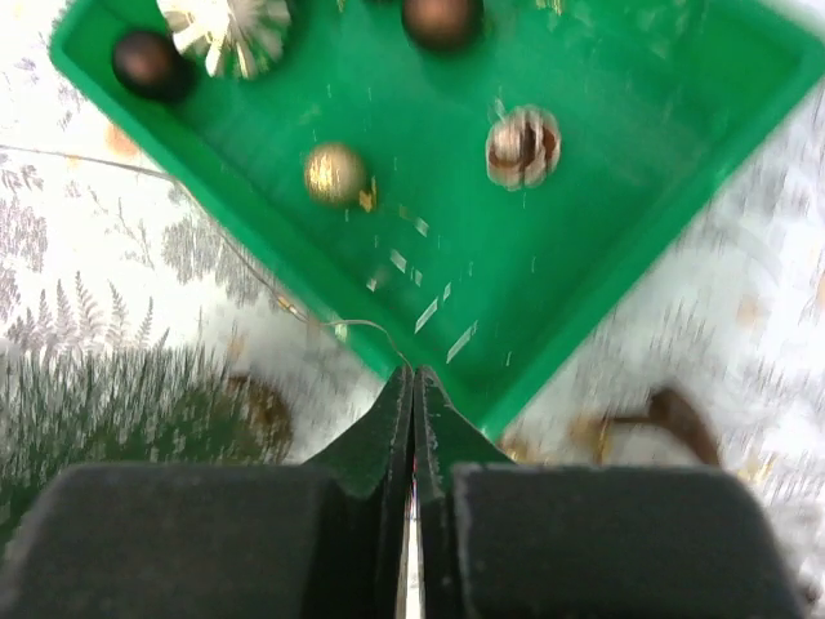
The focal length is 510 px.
**I'm curious how wide the small gold ball seen at (337, 179) is.**
About 37 millimetres, judging by the image.

**How far back from the lens is the green tray?**
Around 281 millimetres.

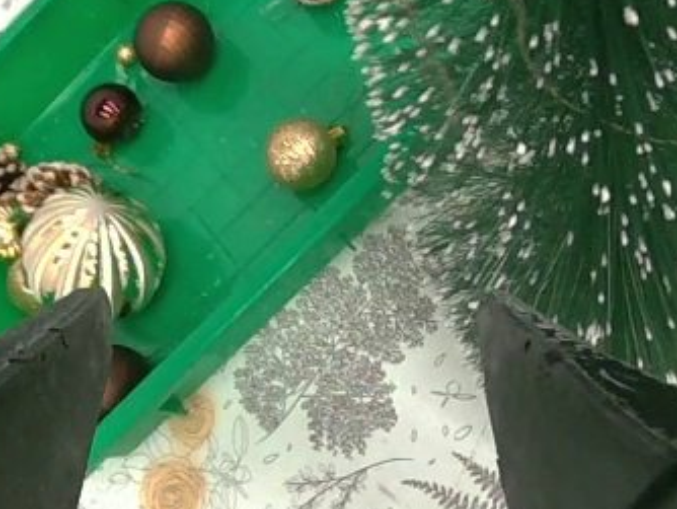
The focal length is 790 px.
**I'm curious how wide the glittery gold ball seen at (305, 147) is.**
About 36 millimetres, judging by the image.

**How far back from the lens is the glittery gold ball seen at (305, 147)?**
Around 405 millimetres.

